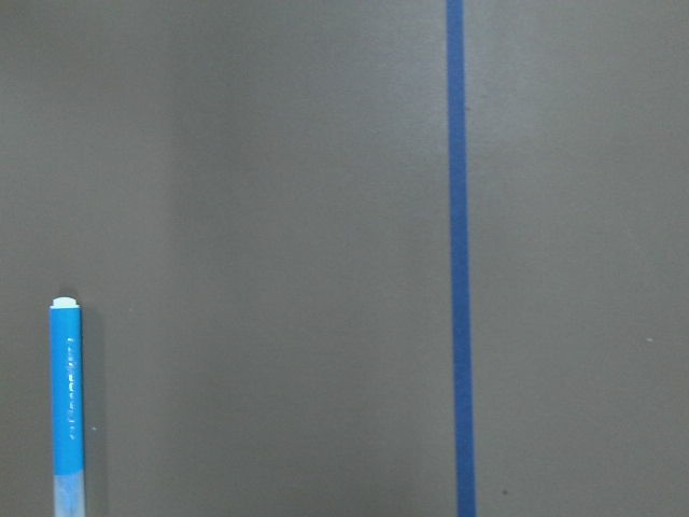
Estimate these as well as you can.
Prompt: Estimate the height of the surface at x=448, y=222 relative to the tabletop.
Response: 0.0 cm.

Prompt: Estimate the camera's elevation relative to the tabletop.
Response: 28.9 cm.

